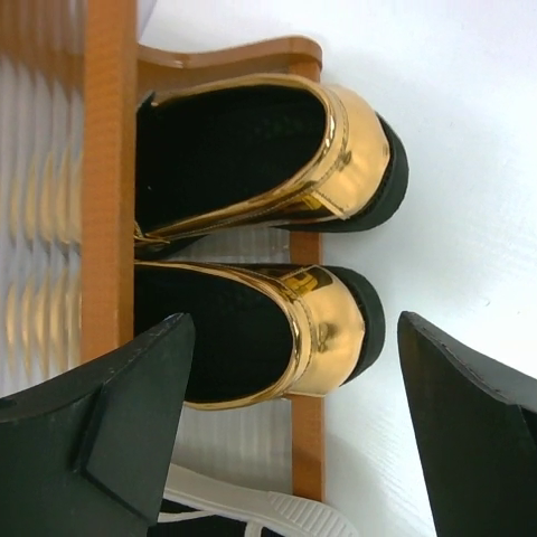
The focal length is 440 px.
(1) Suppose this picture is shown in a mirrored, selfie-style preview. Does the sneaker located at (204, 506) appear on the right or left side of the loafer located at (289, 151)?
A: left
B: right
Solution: B: right
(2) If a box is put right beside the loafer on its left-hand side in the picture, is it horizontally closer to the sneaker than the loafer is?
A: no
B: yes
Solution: B: yes
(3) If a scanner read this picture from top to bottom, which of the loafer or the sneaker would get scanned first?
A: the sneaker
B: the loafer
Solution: B: the loafer
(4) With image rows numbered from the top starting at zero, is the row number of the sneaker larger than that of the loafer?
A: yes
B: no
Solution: A: yes
